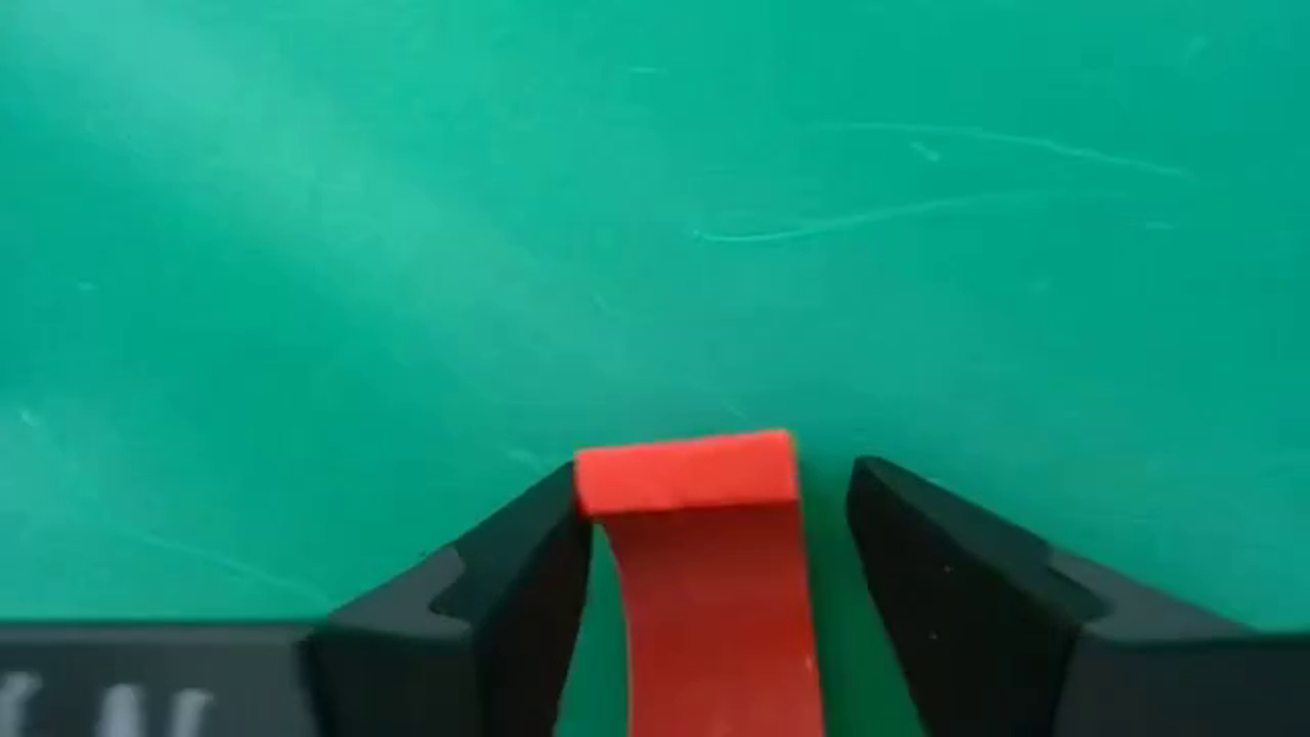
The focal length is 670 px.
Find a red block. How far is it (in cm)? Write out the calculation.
Pixel: (692, 553)
Edge pixels: (623, 600), (806, 582)
Size in the image = √((806 - 623)² + (600 - 582)²) = 184 px
Actual size ≈ 2.7 cm
Depth = focal length × actual size / size in the image = 670 × 2.7 / 184 = 9.8 cm
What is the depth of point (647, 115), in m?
0.12
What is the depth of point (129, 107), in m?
0.14
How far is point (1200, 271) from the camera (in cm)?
9.6
